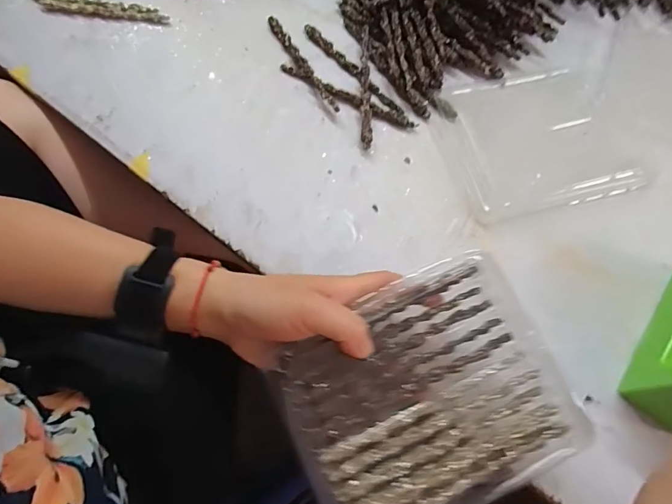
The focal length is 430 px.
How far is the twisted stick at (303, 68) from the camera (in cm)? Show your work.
Edge pixels: (267, 22), (337, 113)
Physical size ≈ 12.4 cm
Size in pixels = √((337 - 267)² + (113 - 22)²) = 115 px
Depth = focal length × physical size / size in pixels = 430 × 12.4 / 115 = 46.4 cm
